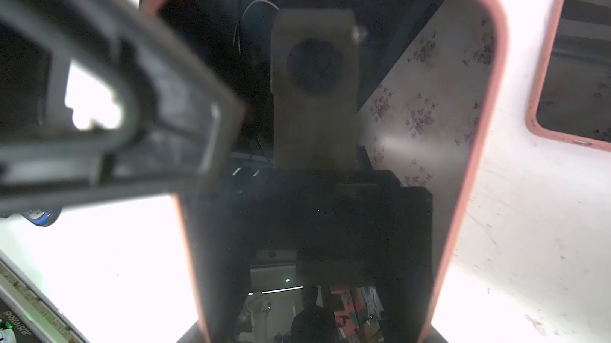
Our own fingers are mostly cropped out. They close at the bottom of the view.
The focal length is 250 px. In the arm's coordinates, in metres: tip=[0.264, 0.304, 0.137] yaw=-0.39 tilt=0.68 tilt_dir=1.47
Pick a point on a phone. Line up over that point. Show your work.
Phone: at (595, 105)
Spot straight below the gripper: (341, 279)
Error right in the picture ≈ 0.192 m
Error up in the picture ≈ 0.125 m
Picture right, in the arm's axes = (cos(yaw), sin(yaw)) = (cos(-0.39), sin(-0.39)) = (0.925, -0.380)
Picture up, in the arm's axes = (-sin(yaw), cos(yaw)) = (0.380, 0.925)
Move = error right · picture right + error up · picture up = 0.192 · (0.925, -0.380) + 0.125 · (0.380, 0.925) = (0.225, 0.043) m
Goal = tip + move = (0.264, 0.304) + (0.225, 0.043) = (0.489, 0.347) m
Distance to move = √(0.225² + 0.043²) = 0.229 m
Lined up before the move (within 0.02 m)? 0.229 ≥ 0.02, so no
